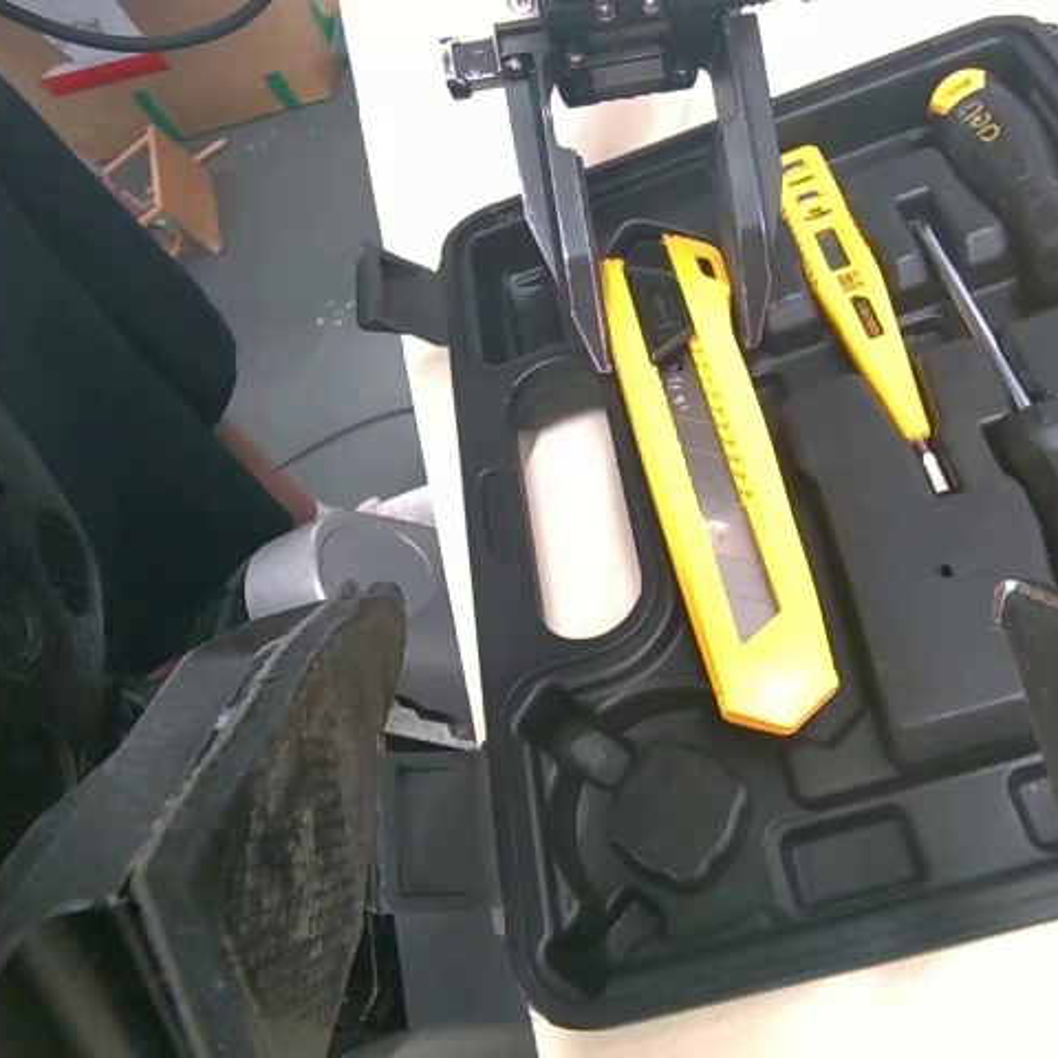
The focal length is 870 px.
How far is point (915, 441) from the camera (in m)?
0.20
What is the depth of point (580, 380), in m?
0.24
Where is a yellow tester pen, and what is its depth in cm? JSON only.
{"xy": [847, 243], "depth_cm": 23.4}
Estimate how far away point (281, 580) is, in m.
0.38
